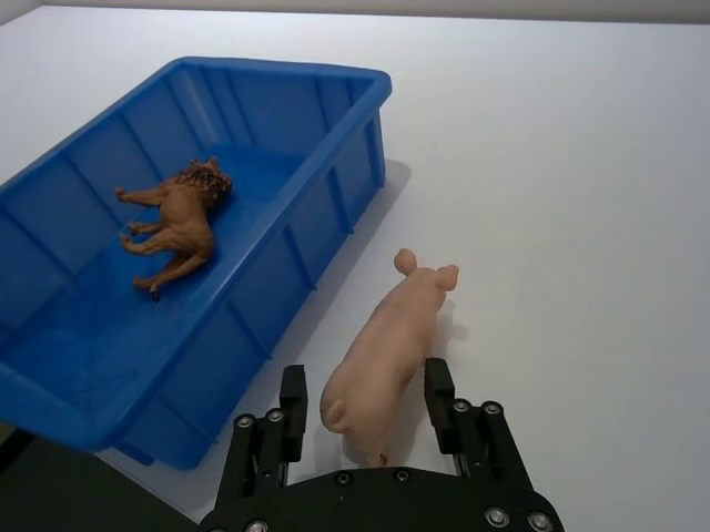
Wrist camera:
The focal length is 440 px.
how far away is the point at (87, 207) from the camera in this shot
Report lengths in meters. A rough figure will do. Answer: 0.28
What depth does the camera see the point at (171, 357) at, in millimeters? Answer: 155
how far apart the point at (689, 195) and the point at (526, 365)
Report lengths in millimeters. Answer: 155
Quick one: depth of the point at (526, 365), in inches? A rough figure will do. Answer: 8
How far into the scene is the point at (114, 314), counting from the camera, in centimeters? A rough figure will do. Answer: 26
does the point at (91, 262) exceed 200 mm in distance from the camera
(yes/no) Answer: yes
